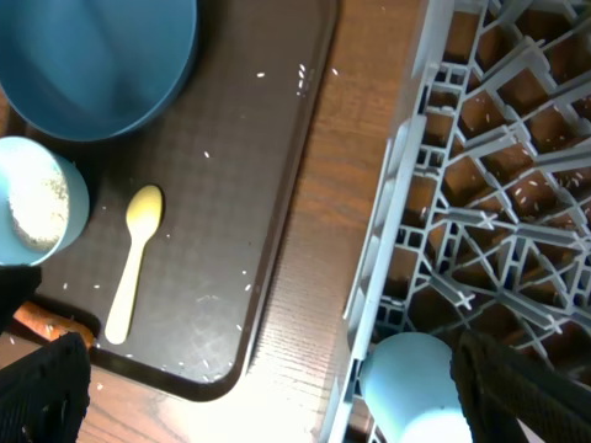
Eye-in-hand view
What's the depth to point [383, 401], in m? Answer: 0.262
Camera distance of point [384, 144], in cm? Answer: 34.9
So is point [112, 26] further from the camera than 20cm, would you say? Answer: Yep.
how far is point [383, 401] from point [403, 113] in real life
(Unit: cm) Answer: 19.8
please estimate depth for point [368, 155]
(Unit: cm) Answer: 35.1
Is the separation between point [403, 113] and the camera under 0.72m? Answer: Yep.
